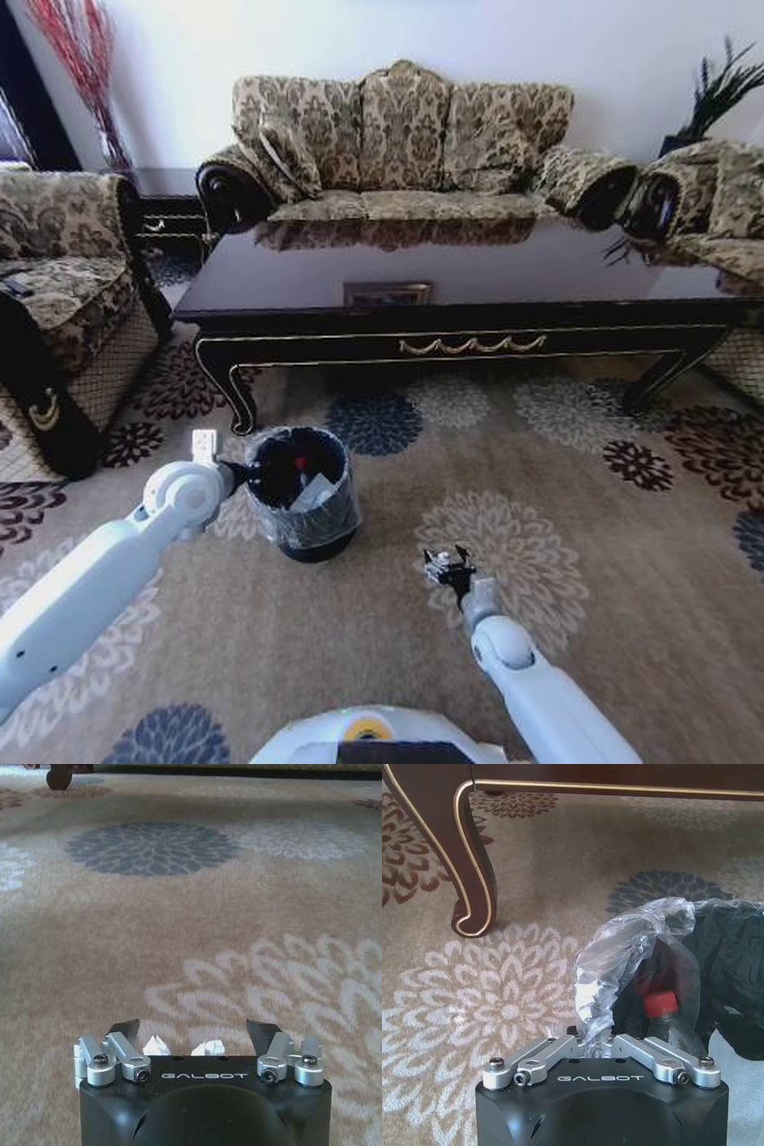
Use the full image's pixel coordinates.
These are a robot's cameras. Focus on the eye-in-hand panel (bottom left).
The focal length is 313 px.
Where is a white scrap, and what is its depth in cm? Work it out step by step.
Location: (207, 1047)
Opposite edges: (196, 1047), (224, 1047)
Apparent size = 224 - 196 = 28 px
True size ≈ 2.2 cm
Depth = focal length · true size / apparent size = 313 · 2.2 / 28 = 24.6 cm
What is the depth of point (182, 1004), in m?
0.30
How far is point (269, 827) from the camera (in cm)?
81.1
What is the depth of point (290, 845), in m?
0.69
